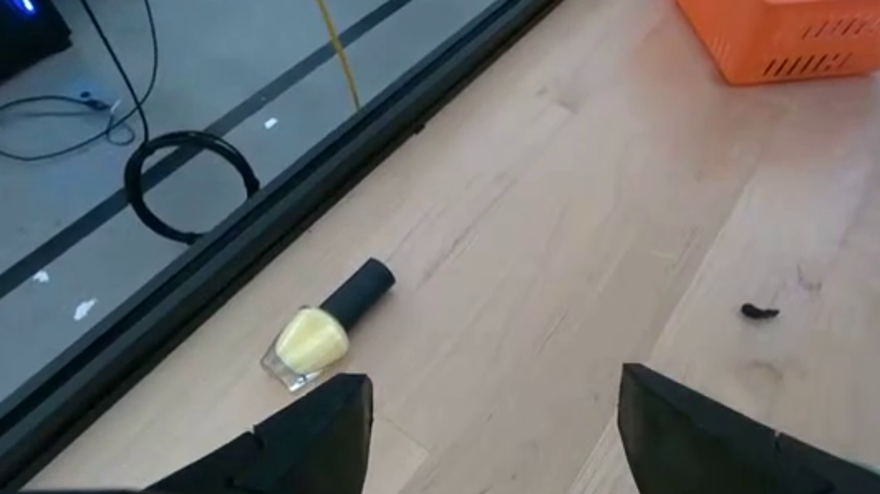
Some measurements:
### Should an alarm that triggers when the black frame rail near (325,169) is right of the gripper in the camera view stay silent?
Yes.

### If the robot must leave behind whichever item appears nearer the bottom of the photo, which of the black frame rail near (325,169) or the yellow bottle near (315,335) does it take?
The black frame rail.

